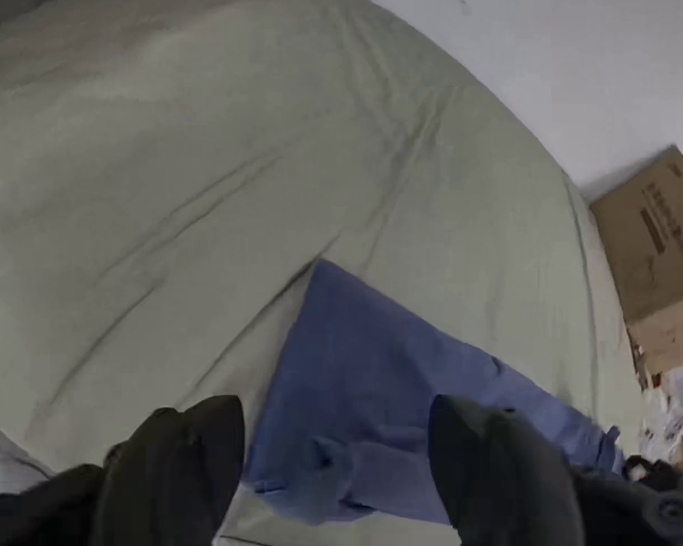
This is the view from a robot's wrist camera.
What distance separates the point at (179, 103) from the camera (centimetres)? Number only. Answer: 23.3
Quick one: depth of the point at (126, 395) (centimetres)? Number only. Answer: 13.6
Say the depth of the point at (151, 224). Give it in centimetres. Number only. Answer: 18.2
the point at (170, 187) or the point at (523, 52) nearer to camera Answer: point at (170, 187)
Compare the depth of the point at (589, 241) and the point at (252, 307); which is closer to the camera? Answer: point at (252, 307)
